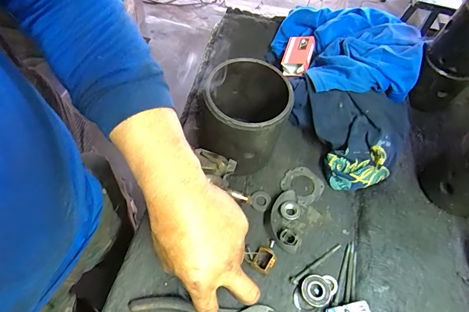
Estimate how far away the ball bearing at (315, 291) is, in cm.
38.4
